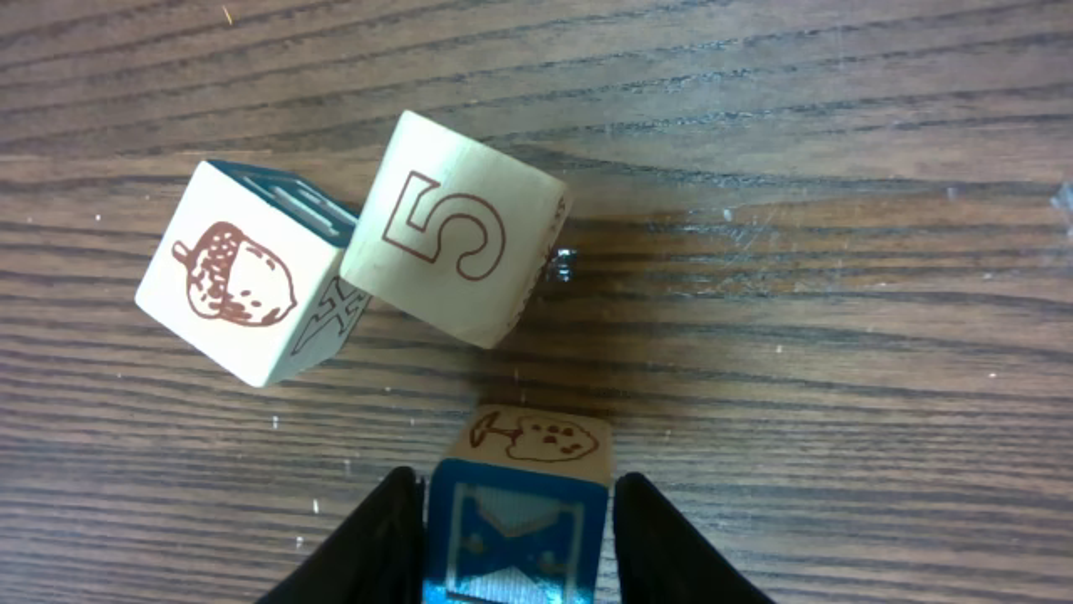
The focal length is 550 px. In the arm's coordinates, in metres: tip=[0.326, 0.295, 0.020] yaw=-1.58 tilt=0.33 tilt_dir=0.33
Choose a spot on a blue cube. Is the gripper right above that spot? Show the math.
Blue cube: pixel (513, 504)
Going straight down, the gripper lands at: (530, 499)
Gap right in the picture ≈ -0.002 m
Gap up in the picture ≈ 0.005 m
Picture right, in the arm's axes = (cos(yaw), sin(yaw)) = (cos(-1.58), sin(-1.58)) = (-0.009, -1.000)
Picture up, in the arm's axes = (-sin(yaw), cos(yaw)) = (1.000, -0.009)
Move = gap right · picture right + gap up · picture up = -0.002 · (-0.009, -1.000) + 0.005 · (1.000, -0.009) = (0.005, 0.002) m
Goal = tip + move = (0.326, 0.295) + (0.005, 0.002) = (0.331, 0.297) m
Length of the move = √(0.005² + 0.002²) = 0.005 m
Lined up (within 0.02 m)? 0.005 < 0.02, so yes
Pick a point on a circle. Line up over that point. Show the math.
Circle: pixel (533, 440)
Going straight down, the gripper lands at: (530, 499)
Gap right in the picture ≈ -0.001 m
Gap up in the picture ≈ 0.008 m
Picture right, in the arm's axes = (cos(yaw), sin(yaw)) = (cos(-1.58), sin(-1.58)) = (-0.009, -1.000)
Picture up, in the arm's axes = (-sin(yaw), cos(yaw)) = (1.000, -0.009)
Move = gap right · picture right + gap up · picture up = -0.001 · (-0.009, -1.000) + 0.008 · (1.000, -0.009) = (0.008, 0.001) m
Goal = tip + move = (0.326, 0.295) + (0.008, 0.001) = (0.334, 0.296) m
Length of the move = √(0.008² + 0.001²) = 0.008 m
Already lined up (within 0.02 m)? 0.008 < 0.02, so yes
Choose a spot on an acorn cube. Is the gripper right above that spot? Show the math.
Acorn cube: pixel (235, 286)
Going straight down, the gripper lands at: (530, 499)
Gap right in the picture ≈ -0.052 m
Gap up in the picture ≈ 0.037 m
Picture right, in the arm's axes = (cos(yaw), sin(yaw)) = (cos(-1.58), sin(-1.58)) = (-0.009, -1.000)
Picture up, in the arm's axes = (-sin(yaw), cos(yaw)) = (1.000, -0.009)
Move = gap right · picture right + gap up · picture up = -0.052 · (-0.009, -1.000) + 0.037 · (1.000, -0.009) = (0.037, 0.052) m
Goal = tip + move = (0.326, 0.295) + (0.037, 0.052) = (0.363, 0.347) m
Length of the move = √(0.037² + 0.052²) = 0.064 m
Lined up (within 0.02 m)? 0.064 ≥ 0.02, so no
